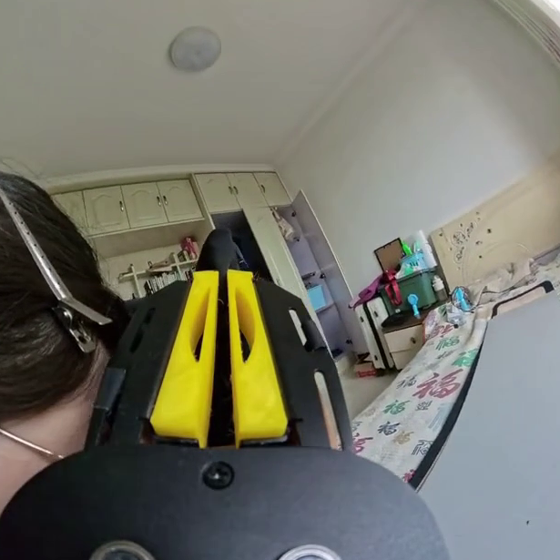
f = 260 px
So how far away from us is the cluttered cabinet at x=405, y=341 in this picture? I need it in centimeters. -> It's roughly 234.7 cm from the lens.
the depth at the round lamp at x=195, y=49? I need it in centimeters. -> 163.9 cm, roughly.
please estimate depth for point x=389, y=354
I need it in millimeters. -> It's about 2680 mm away.
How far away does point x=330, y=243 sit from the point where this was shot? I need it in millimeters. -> Its depth is about 3558 mm.
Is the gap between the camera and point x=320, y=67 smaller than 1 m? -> No.
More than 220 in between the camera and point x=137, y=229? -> No.
